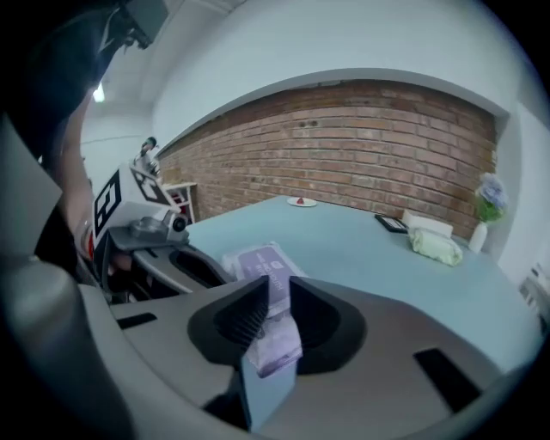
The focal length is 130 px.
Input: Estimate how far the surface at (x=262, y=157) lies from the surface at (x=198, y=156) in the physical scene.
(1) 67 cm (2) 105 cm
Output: (2)
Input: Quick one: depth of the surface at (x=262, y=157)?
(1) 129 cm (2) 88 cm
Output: (2)
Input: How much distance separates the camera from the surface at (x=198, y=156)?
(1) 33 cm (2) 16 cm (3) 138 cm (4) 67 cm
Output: (3)
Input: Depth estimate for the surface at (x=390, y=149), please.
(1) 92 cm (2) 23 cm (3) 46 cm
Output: (3)
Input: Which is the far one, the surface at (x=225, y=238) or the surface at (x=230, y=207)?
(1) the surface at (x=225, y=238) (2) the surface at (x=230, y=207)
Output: (2)
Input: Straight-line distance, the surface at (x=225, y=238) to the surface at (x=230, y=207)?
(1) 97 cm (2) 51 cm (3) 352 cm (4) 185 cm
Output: (1)
